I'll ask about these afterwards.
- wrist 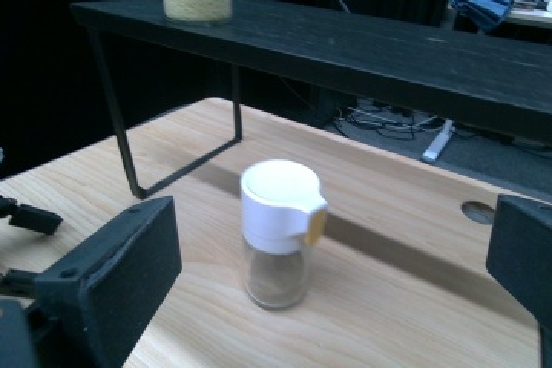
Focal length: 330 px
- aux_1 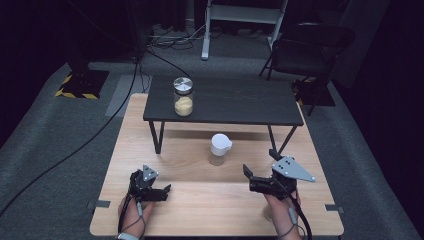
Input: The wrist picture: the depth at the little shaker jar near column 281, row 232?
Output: 23.3 cm
